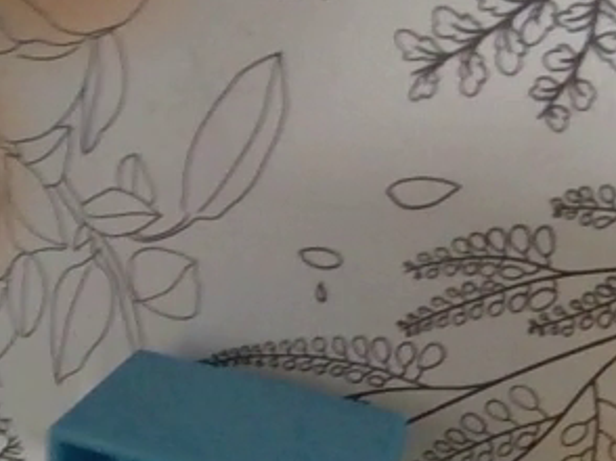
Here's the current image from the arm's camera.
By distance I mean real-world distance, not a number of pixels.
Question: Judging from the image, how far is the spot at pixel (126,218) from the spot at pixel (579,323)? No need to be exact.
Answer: approx. 5 centimetres

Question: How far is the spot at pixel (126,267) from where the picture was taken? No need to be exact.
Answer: approx. 10 centimetres

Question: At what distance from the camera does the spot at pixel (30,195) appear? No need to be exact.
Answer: approx. 10 centimetres

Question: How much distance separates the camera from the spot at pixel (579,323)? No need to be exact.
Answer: approx. 8 centimetres

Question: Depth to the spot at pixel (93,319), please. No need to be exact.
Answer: approx. 10 centimetres

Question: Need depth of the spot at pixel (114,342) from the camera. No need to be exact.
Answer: approx. 10 centimetres

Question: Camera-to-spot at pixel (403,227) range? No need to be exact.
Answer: approx. 9 centimetres

